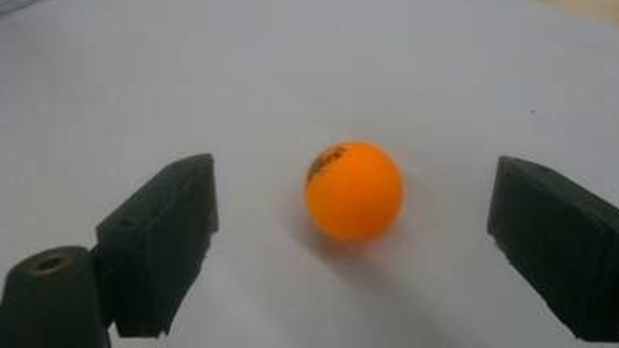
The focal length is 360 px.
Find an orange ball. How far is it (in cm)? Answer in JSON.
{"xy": [354, 192], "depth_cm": 13.4}
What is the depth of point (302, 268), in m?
0.153
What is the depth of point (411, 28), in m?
0.253
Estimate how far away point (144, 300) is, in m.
0.065
